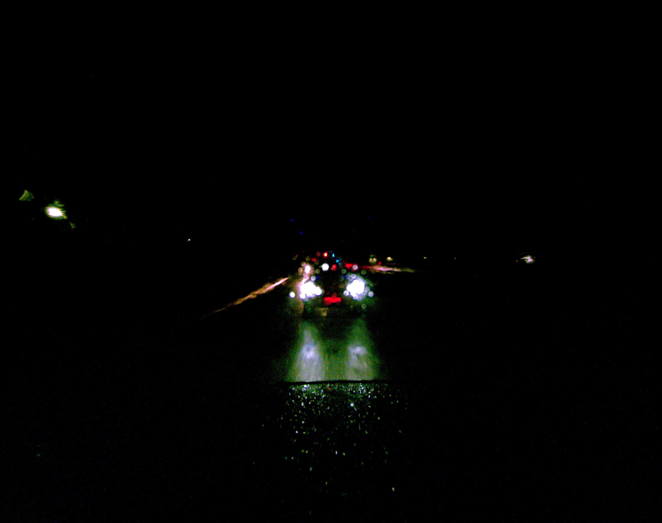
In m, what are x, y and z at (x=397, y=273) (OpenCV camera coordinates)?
(7.66, 1.12, 27.53)

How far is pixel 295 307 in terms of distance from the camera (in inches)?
356

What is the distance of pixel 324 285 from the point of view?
7.08m

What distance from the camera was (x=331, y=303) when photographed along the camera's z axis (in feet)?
22.1

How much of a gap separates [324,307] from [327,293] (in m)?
0.40

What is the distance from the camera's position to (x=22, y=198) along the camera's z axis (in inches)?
1046

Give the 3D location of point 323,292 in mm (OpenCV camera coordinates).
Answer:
(-244, 829, 6810)

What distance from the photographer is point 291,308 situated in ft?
29.3

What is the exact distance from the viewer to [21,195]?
86.1ft

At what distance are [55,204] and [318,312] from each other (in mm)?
63461

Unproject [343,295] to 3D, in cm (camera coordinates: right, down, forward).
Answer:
(35, 100, 746)

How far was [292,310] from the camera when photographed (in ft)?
27.3

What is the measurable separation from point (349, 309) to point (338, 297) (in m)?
1.49

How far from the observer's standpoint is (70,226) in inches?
1675

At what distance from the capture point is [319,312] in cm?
675

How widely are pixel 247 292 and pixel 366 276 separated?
556 inches
